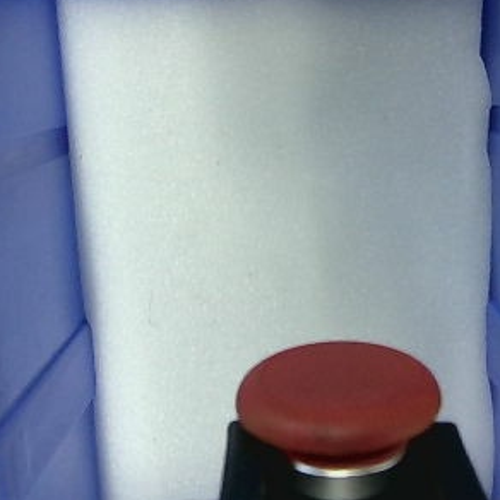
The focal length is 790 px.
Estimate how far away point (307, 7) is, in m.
0.316
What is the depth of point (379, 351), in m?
0.154
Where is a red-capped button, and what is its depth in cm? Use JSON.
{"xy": [339, 406], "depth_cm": 13.7}
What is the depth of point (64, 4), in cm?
31.7
